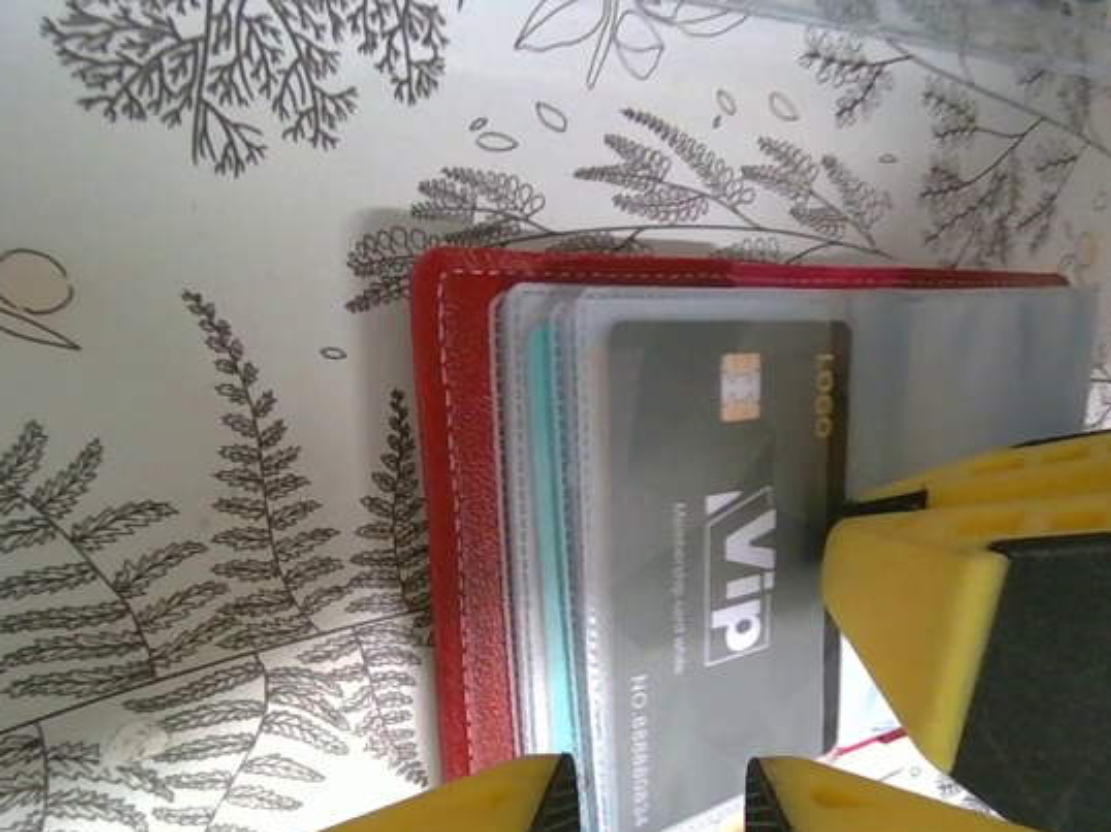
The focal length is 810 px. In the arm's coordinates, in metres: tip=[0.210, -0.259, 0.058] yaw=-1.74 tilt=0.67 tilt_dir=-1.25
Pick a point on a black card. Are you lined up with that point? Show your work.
Black card: pixel (723, 411)
Spot straight below the gripper: (528, 691)
Error right in the image ≈ 0.034 m
Error up in the image ≈ 0.041 m
Image right, in the arm's axes = (cos(yaw), sin(yaw)) = (cos(-1.74), sin(-1.74)) = (-0.168, -0.986)
Image up, in the arm's axes = (-sin(yaw), cos(yaw)) = (0.986, -0.168)
Move = error right * image right + error up * image up = 0.034 * (-0.168, -0.986) + 0.041 * (0.986, -0.168) = (0.035, -0.040) m
New position = tip + move = (0.210, -0.259) + (0.035, -0.040) = (0.245, -0.299) m
Distance to move = sqrt(0.035^2 + (-0.040)^2) = 0.053 m
Lined up (within 0.02 m)? 0.053 >= 0.02, so no
